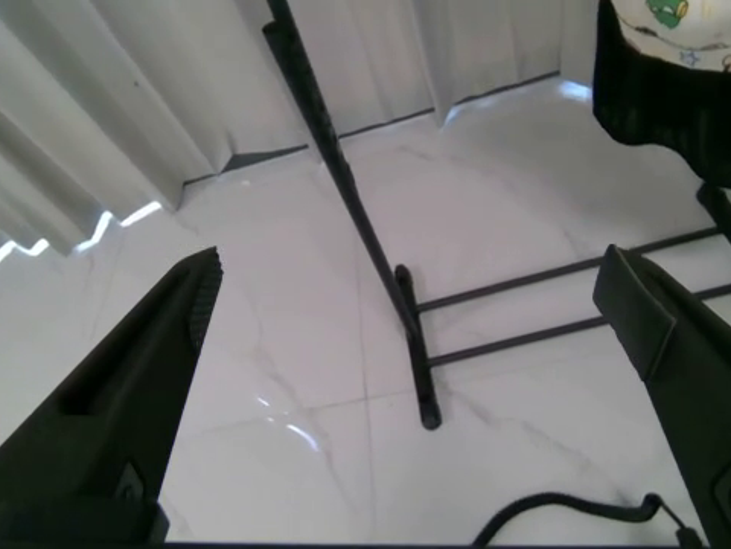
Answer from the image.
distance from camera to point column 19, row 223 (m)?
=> 1.66 meters
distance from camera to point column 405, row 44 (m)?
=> 1.40 meters
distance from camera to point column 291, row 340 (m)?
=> 1.23 meters
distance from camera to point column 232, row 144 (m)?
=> 1.66 meters
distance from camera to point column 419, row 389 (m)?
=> 1.02 meters
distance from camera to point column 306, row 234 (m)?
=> 1.43 meters
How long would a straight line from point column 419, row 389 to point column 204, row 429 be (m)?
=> 0.52 meters
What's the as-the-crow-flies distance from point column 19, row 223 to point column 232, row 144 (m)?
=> 0.77 meters
